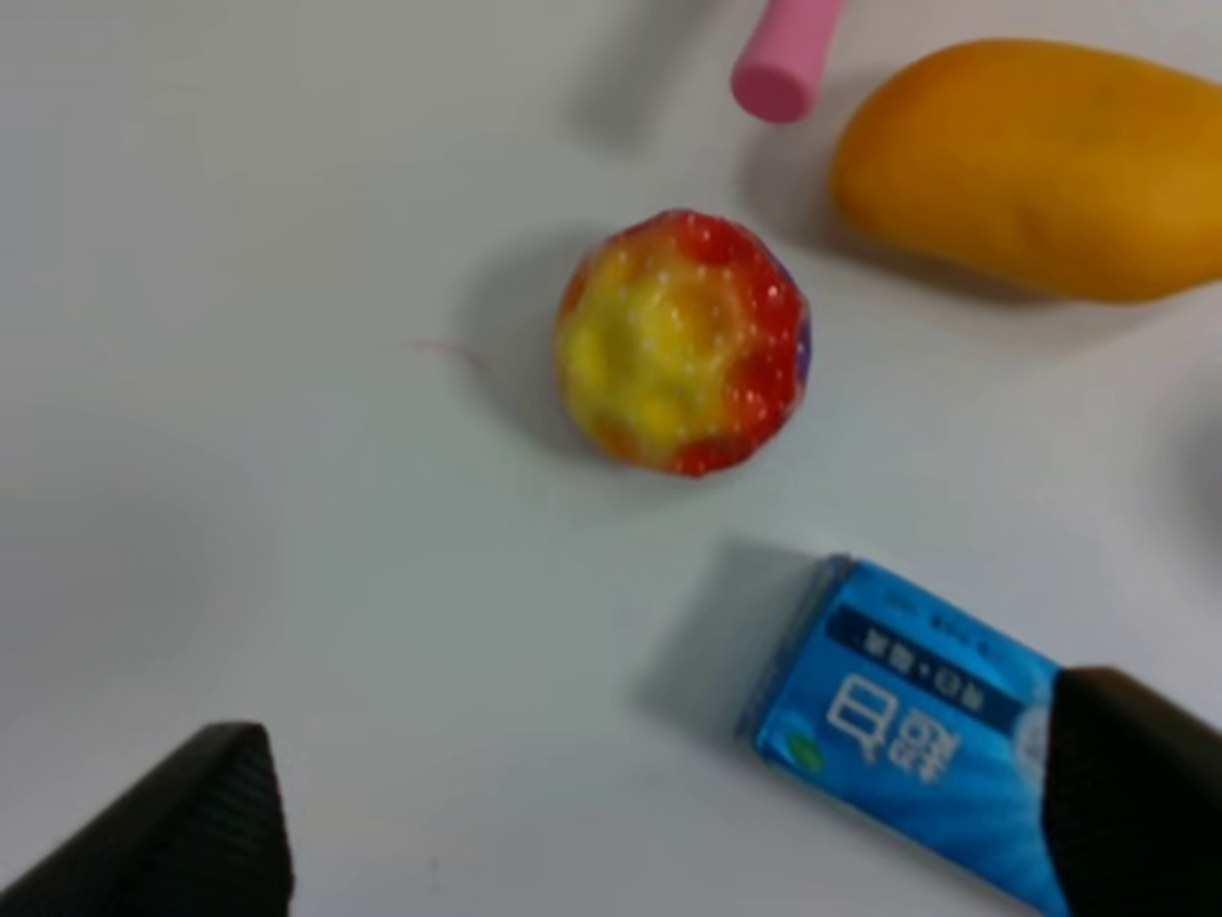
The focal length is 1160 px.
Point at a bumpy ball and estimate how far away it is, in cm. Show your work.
Position in the image: (678, 342)
Edges: (595, 251), (764, 440)
Size in the image = sqrt((764 - 595)^2 + (440 - 251)^2) = 254 px
Physical size: about 5.9 cm
Depth = focal length * physical size / size in the image = 1160 * 5.9 / 254 = 26.9 cm
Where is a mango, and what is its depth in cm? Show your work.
Position in the image: (1039, 170)
Edges: (1016, 290), (1051, 42)
Size in the image = sqrt((1051 - 1016)^2 + (290 - 42)^2) = 250 px
Physical size: about 5.7 cm
Depth = focal length * physical size / size in the image = 1160 * 5.7 / 250 = 26.4 cm
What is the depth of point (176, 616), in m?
0.299
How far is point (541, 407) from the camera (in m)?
0.304
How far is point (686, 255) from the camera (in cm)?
26.0
